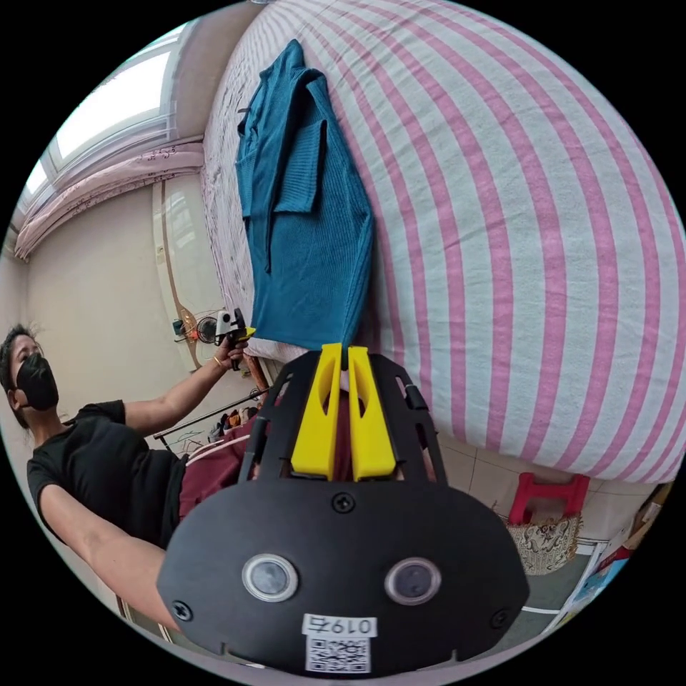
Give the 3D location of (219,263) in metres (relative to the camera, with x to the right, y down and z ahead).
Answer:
(-1.137, -0.769, 1.506)

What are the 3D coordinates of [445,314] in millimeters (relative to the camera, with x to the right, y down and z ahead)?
(89, -31, 165)

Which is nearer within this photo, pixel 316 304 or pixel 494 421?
pixel 494 421

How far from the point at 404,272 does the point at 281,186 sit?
12.67 inches

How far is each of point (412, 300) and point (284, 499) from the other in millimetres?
193

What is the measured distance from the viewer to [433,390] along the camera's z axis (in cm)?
19.9

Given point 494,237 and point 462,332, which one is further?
point 462,332

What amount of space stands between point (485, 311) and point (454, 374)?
66mm

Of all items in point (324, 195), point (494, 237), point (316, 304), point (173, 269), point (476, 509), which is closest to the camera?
point (476, 509)

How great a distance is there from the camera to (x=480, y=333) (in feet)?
0.464

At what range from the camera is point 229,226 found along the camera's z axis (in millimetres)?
870

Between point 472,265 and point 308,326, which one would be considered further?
point 308,326

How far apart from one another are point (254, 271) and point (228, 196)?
0.581 meters

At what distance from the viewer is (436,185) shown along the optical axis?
0.406 feet

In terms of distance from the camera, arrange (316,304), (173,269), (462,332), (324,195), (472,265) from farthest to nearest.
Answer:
(173,269), (316,304), (324,195), (462,332), (472,265)

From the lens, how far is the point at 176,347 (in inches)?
61.13

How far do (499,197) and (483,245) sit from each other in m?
0.039

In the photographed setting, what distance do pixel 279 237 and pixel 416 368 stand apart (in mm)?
372

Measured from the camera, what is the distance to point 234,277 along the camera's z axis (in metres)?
1.095

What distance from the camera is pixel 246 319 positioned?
47.40 inches

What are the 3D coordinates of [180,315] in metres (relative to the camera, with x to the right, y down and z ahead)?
(-1.559, -0.313, 1.496)

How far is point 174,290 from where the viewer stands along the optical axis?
1430mm

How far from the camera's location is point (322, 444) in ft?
0.216
